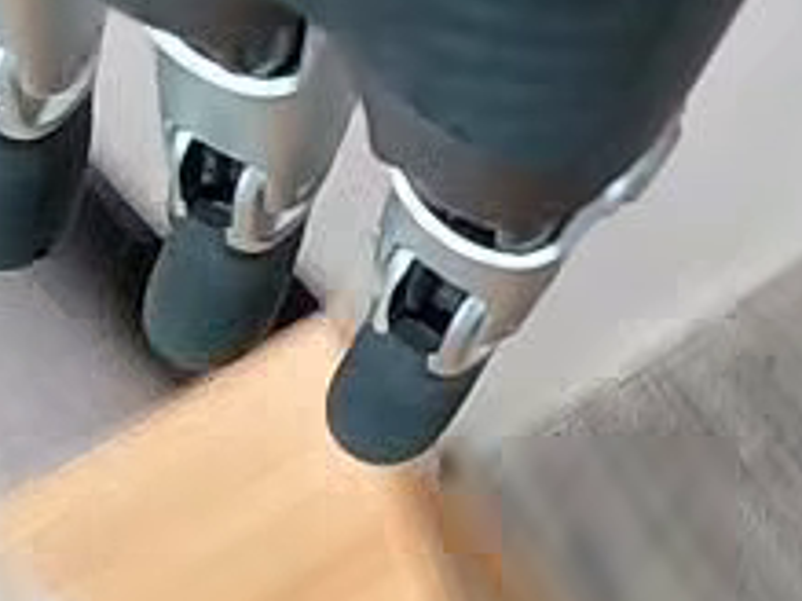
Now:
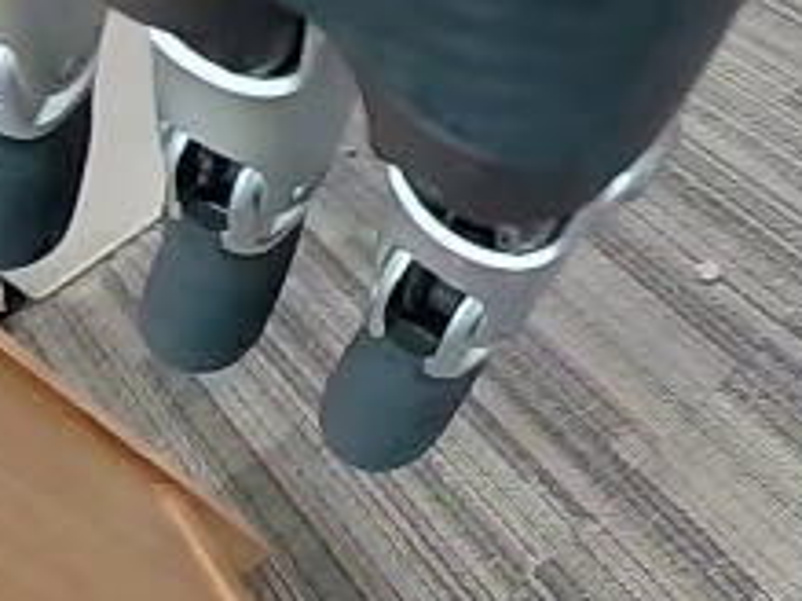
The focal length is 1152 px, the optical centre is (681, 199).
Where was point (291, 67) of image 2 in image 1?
on the gripper
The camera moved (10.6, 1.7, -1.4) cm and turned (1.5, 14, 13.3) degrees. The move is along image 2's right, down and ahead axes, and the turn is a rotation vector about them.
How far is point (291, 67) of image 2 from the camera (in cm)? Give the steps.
In image 1: it moves with the camera, so can't triangulate
Depth ≈ 11.0 cm
